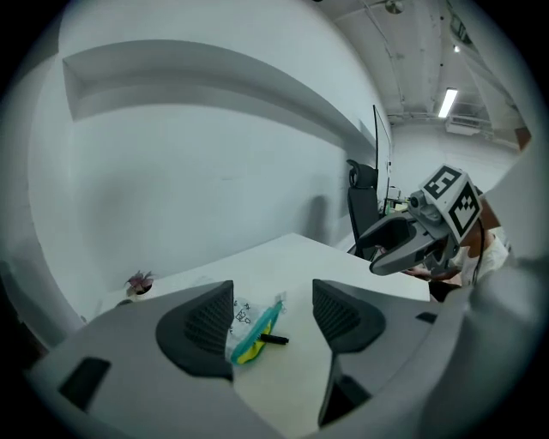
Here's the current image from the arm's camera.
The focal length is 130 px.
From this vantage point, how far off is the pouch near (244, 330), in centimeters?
About 16.7cm.
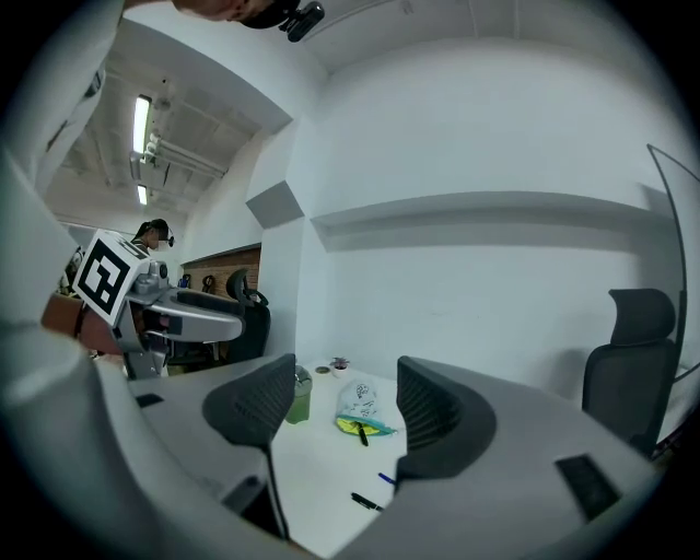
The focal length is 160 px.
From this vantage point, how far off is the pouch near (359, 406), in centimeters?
About 40.0cm.
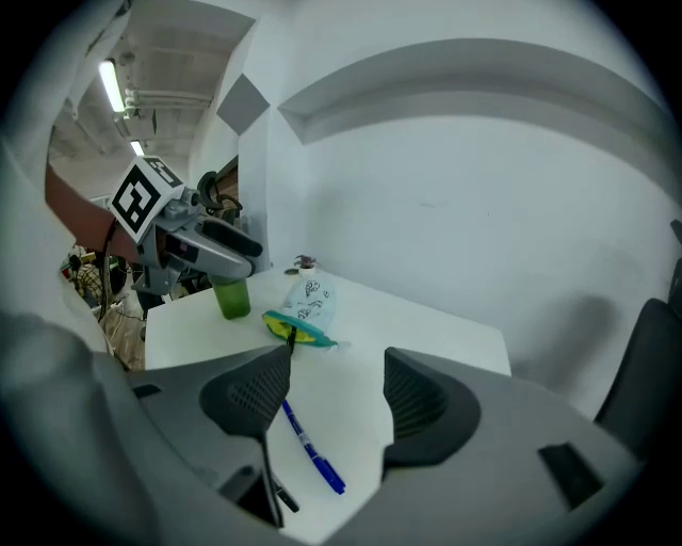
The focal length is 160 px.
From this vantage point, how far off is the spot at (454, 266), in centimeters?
About 43.7cm.
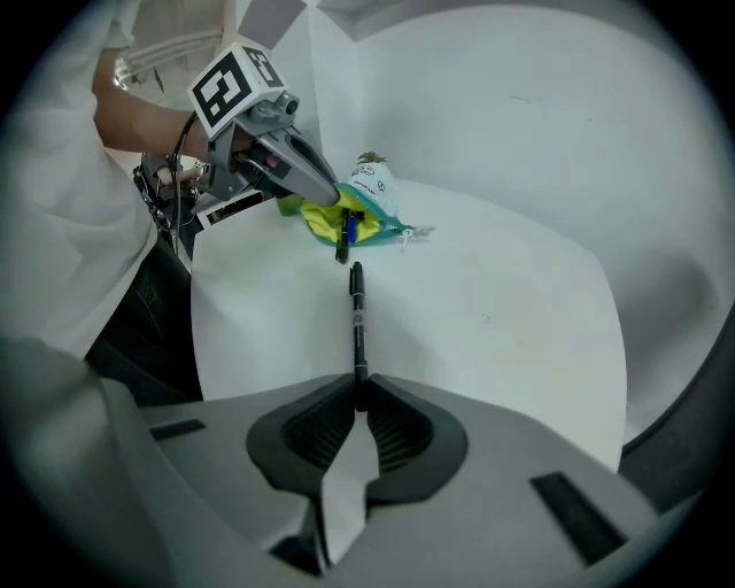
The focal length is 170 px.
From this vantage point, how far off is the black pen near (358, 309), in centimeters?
About 14.6cm.
